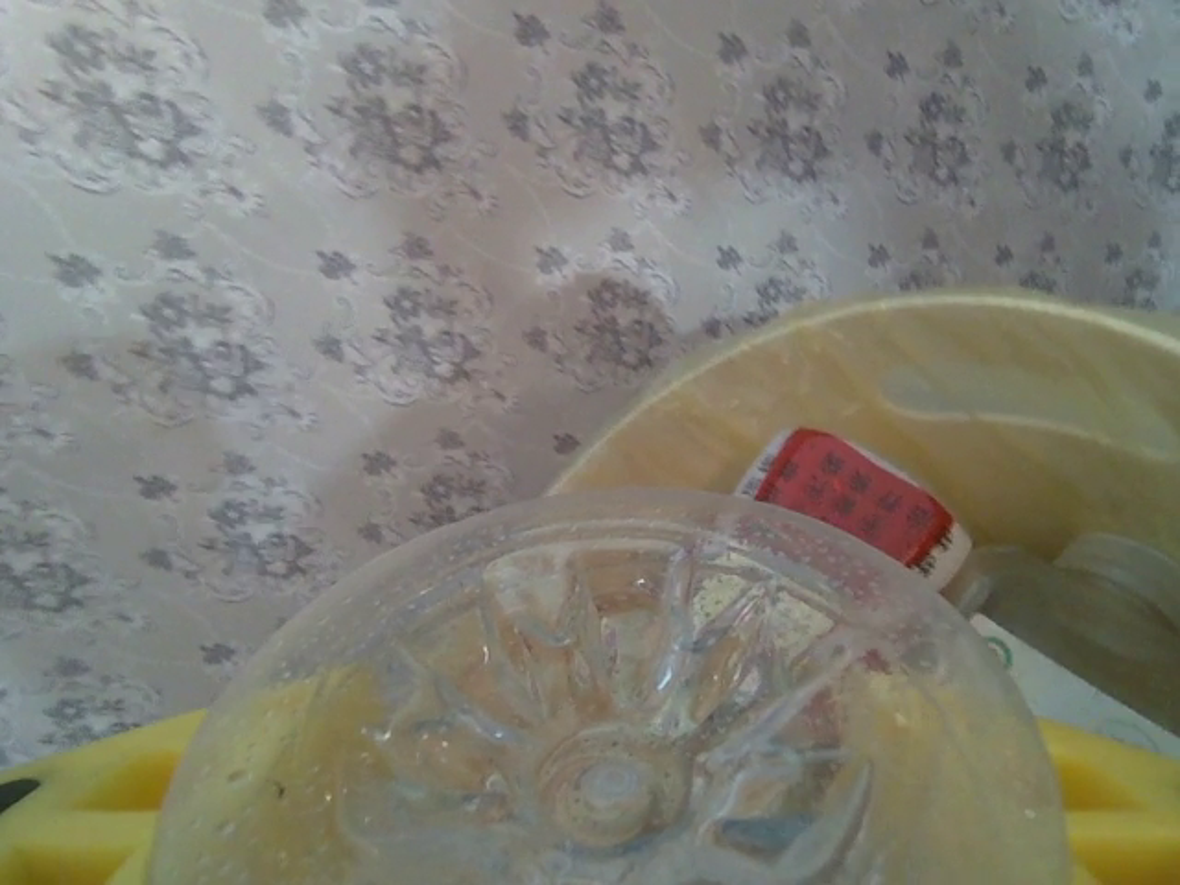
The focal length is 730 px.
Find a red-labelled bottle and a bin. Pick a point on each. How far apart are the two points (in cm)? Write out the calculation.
Red-labelled bottle: at (858, 500), depth: about 20.7 cm
Bin: at (830, 369), depth: about 23.8 cm
Difference across the image: about 4.1 cm
Depth difference = 23.8 - 20.7 = 3.1 cm
Straight-line distance = sqrt(difference across the image^2 + depth difference^2) = sqrt(4.1^2 + 3.1^2) = 5.1 cm
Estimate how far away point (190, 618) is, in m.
0.32
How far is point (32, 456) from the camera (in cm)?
26.9
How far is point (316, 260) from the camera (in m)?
0.28
